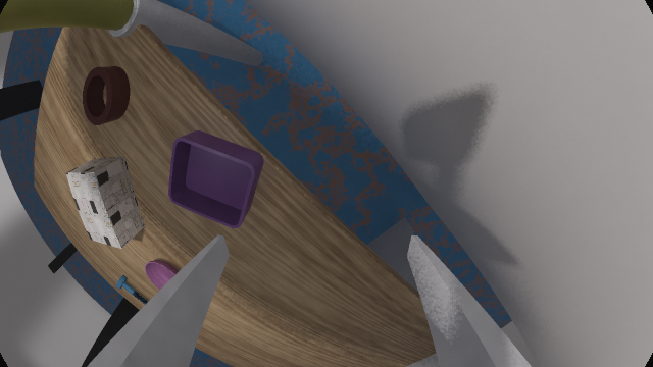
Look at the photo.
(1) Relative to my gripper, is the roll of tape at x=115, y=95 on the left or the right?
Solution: The roll of tape lies to the gripper's left.
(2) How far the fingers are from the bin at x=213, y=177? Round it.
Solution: Measured at the fingertips, my distance to the bin is 30 centimeters.
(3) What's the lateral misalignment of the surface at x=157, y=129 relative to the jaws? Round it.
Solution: The sideways correction needed to align the end effector with the surface at x=157, y=129 is 29 centimeters left.
